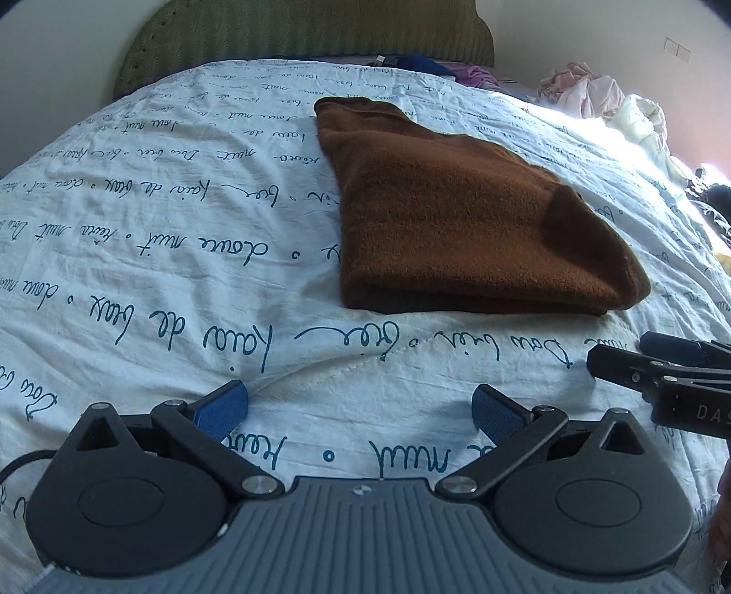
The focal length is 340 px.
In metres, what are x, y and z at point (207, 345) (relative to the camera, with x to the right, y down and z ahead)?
(-0.073, 0.019, 0.150)

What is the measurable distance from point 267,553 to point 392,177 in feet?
0.66

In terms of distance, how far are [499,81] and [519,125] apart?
120.4 centimetres

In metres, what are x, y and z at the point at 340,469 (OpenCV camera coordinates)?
(-0.008, 0.062, 0.119)

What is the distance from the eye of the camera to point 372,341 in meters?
0.16

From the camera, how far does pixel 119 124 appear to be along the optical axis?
307 mm

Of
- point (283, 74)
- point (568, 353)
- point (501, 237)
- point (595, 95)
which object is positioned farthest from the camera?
point (595, 95)

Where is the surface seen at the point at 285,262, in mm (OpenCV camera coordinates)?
(-43, -26, 194)

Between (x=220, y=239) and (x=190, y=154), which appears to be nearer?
(x=220, y=239)

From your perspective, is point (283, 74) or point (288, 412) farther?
point (283, 74)

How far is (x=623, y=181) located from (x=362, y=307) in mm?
505

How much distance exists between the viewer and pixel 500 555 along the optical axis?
0.04 m

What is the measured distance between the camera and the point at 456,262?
173mm

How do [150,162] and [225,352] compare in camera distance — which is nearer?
[225,352]

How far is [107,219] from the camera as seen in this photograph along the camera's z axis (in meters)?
0.20

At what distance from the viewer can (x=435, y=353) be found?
0.17m

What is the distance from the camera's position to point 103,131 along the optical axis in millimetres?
297

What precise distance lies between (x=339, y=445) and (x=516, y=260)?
0.465 ft

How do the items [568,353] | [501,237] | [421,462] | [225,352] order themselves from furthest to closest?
[501,237], [568,353], [225,352], [421,462]

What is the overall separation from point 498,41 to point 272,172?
233.7 cm

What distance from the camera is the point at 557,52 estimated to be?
1.38m

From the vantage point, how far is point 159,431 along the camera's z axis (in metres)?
0.08

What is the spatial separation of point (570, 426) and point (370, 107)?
0.38 m
